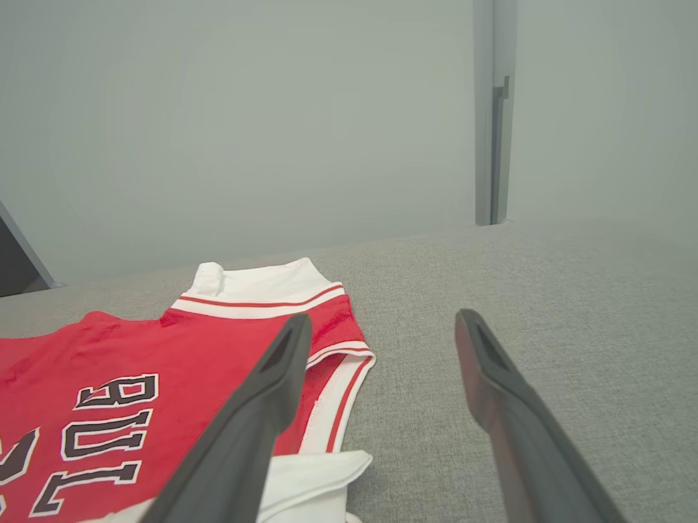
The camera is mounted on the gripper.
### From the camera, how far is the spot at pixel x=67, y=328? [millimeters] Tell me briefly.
From the viewpoint of this photo, the spot at pixel x=67, y=328 is 329 millimeters away.

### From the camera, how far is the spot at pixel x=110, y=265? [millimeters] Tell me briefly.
From the viewpoint of this photo, the spot at pixel x=110, y=265 is 827 millimeters away.

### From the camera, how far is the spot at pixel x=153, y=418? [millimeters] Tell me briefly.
From the viewpoint of this photo, the spot at pixel x=153, y=418 is 223 millimeters away.

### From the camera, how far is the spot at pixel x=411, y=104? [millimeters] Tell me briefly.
From the viewpoint of this photo, the spot at pixel x=411, y=104 is 647 millimeters away.

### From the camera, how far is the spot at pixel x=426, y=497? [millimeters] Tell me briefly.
From the viewpoint of this photo, the spot at pixel x=426, y=497 is 162 millimeters away.

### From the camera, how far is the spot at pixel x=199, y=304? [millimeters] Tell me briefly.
From the viewpoint of this photo, the spot at pixel x=199, y=304 is 316 millimeters away.

